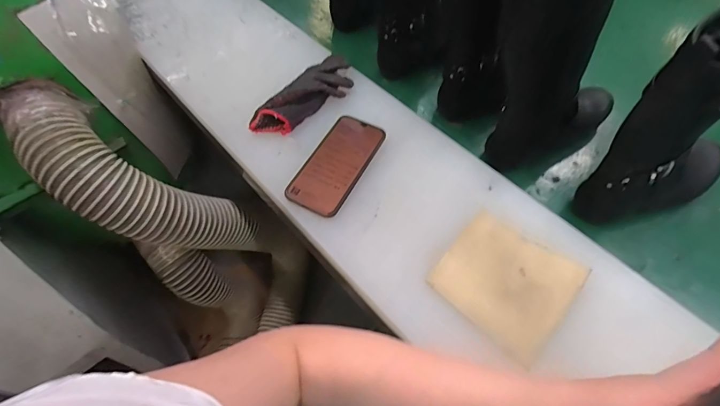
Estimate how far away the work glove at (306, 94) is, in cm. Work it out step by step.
Opposite edges: (250, 130), (349, 65)
Actual span across the line of sight ≈ 17.9 cm
Apparent span = √((349 - 250)² + (130 - 65)²) = 118 px
Focal length ≈ 390 px
Distance from the camera = focal length · actual span / apparent span = 390 · 17.9 / 118 = 59.2 cm
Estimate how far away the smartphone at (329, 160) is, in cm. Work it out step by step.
Opposite edges: (363, 121), (305, 208)
Actual span across the line of sight ≈ 14.0 cm
Apparent span = √((363 - 305)² + (208 - 121)²) = 105 px
Distance from the camera = focal length · actual span / apparent span = 390 · 14.0 / 105 = 52.0 cm
